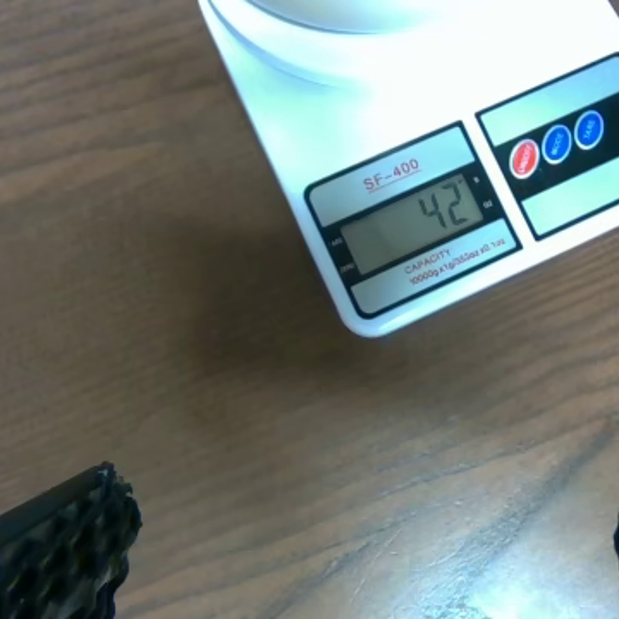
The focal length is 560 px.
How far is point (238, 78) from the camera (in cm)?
21.7
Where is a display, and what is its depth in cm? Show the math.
Position in the image: (435, 214)
Edges: (351, 251), (472, 196)
Apparent size = sqrt((472 - 351)^2 + (251 - 196)^2) = 133 px
Physical size: about 5.1 cm
Depth = focal length * physical size / apparent size = 560 * 5.1 / 133 = 21.5 cm
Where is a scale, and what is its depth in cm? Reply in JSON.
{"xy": [466, 129], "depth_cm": 21.6}
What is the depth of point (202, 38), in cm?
24.6
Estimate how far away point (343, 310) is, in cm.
20.7
